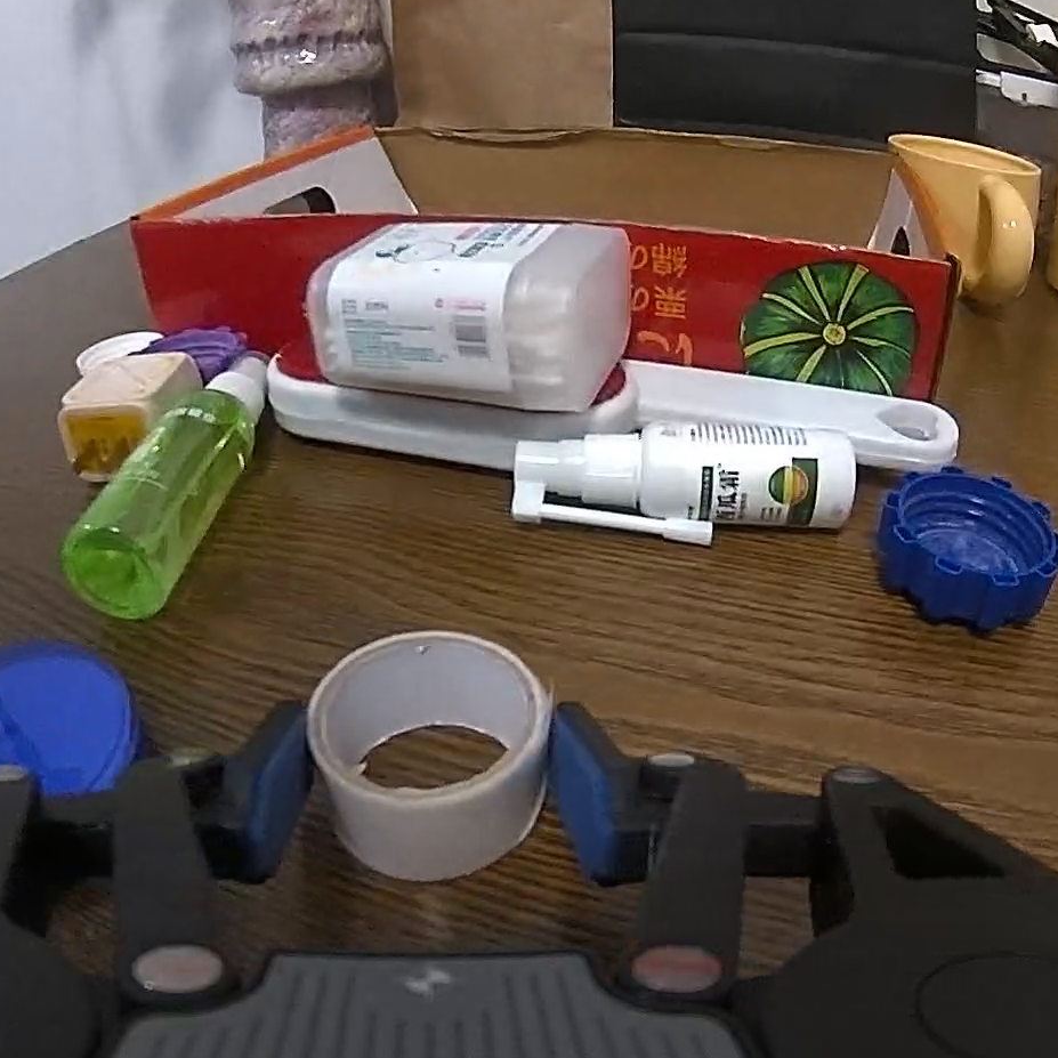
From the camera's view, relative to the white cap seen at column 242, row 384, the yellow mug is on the right.
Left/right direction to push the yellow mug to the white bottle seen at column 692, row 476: left.
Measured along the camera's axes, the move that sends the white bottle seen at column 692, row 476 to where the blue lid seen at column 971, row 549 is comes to 0.07 metres right, 0.02 metres down and 0.03 metres back.
